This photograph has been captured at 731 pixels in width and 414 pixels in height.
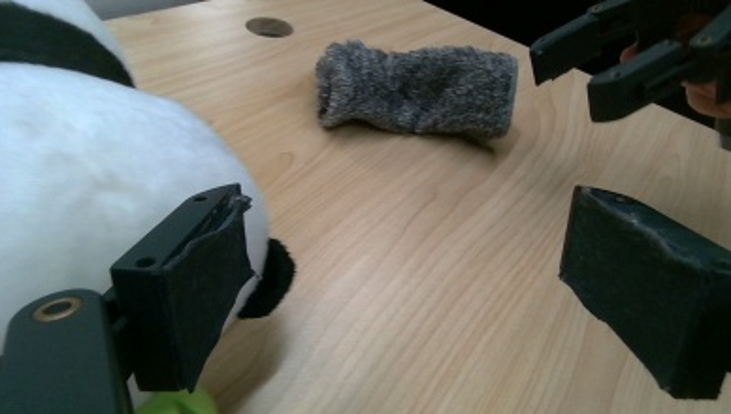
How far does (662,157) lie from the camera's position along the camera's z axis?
14.88 inches

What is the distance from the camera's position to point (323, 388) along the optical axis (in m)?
0.18

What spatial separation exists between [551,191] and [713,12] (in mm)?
138

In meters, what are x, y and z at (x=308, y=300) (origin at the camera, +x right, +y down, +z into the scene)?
(-0.029, 0.047, 0.207)

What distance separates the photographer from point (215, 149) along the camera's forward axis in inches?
5.66

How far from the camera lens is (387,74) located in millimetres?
308

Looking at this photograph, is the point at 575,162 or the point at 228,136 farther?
the point at 575,162

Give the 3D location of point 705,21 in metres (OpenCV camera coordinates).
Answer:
(0.192, -0.105, 0.228)

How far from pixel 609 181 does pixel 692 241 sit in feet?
0.99

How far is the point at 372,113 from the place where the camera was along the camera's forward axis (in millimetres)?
301

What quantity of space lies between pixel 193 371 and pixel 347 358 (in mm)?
125

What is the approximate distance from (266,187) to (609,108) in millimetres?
191

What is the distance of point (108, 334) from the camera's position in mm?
58

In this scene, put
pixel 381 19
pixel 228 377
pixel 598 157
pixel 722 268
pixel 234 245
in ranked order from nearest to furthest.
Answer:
pixel 722 268 → pixel 234 245 → pixel 228 377 → pixel 598 157 → pixel 381 19

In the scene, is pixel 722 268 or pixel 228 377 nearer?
pixel 722 268

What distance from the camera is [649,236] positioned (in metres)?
0.07

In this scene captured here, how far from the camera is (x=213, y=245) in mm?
79
